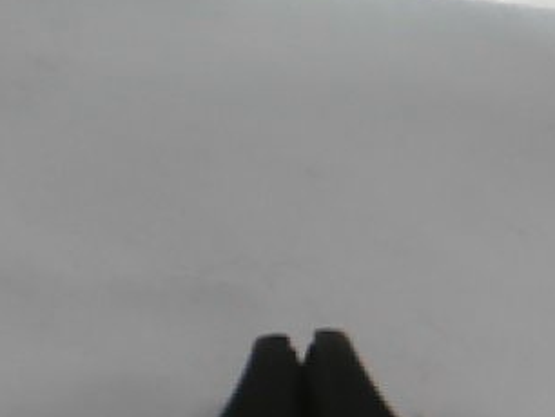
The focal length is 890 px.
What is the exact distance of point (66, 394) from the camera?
0.566ft

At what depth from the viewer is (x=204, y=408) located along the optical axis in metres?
0.17

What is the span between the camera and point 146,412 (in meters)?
0.17

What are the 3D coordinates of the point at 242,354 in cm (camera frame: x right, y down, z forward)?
(-0.7, 2.8, 17.4)

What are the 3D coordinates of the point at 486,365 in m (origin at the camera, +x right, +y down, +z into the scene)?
(0.040, 0.030, 0.171)

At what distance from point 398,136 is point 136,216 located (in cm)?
5.6

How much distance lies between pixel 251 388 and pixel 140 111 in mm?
99

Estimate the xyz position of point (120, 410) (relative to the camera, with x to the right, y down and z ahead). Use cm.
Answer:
(-3.0, 3.8, 17.2)

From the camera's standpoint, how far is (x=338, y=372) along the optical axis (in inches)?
4.01

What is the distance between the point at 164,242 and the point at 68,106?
0.119ft

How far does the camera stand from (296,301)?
17.5 cm

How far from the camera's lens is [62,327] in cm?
17.5

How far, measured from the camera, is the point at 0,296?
0.578 feet

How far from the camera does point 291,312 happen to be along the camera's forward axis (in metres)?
0.17

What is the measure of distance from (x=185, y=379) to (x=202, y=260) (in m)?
0.02

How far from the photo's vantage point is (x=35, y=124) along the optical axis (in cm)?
18.6

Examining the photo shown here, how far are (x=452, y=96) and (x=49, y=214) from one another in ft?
0.28

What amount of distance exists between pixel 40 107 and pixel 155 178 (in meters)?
0.03
